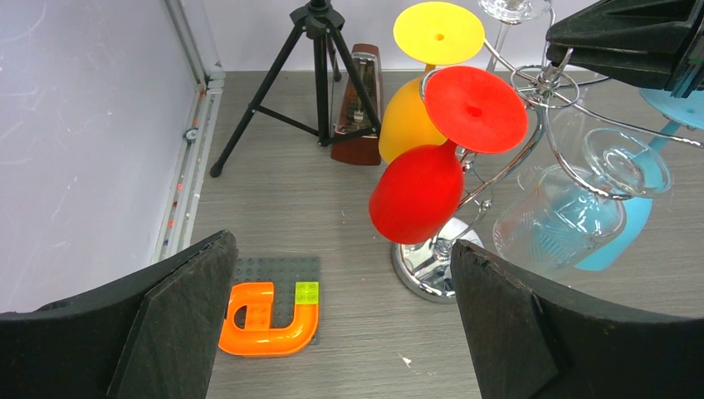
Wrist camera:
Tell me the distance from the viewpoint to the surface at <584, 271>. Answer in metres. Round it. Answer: 0.56 m
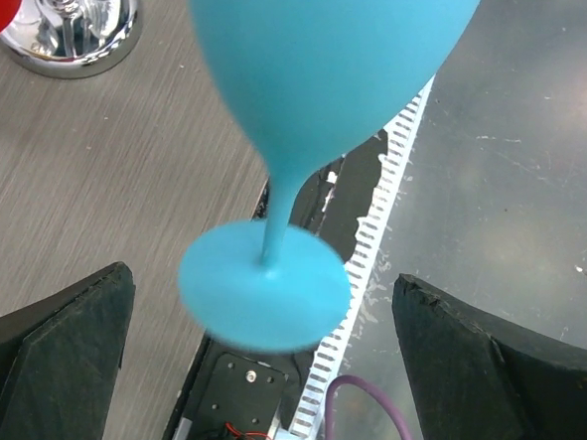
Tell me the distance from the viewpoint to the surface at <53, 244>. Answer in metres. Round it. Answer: 0.39 m
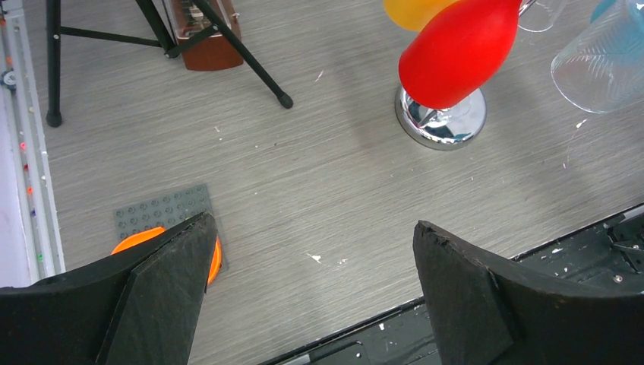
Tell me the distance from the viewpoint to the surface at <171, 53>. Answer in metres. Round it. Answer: 0.50 m
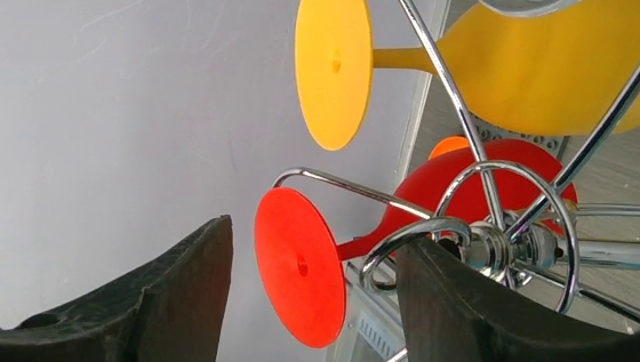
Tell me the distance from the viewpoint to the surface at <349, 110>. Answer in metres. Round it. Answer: 0.20 m
